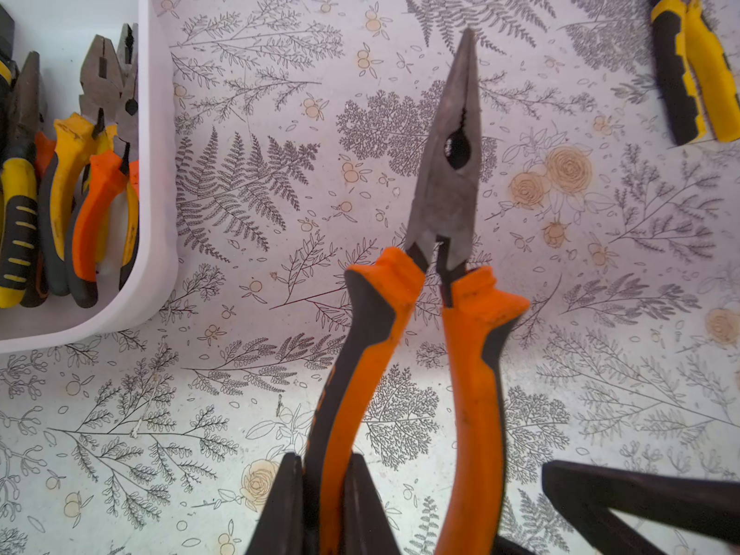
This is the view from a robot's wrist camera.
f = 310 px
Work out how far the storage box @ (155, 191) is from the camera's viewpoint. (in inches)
6.3
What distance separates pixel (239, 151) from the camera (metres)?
0.232
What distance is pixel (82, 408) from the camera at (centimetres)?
18.0
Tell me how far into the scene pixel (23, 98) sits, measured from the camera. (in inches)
7.0
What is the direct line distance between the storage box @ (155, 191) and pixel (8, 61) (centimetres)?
16.9
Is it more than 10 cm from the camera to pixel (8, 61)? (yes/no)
Yes
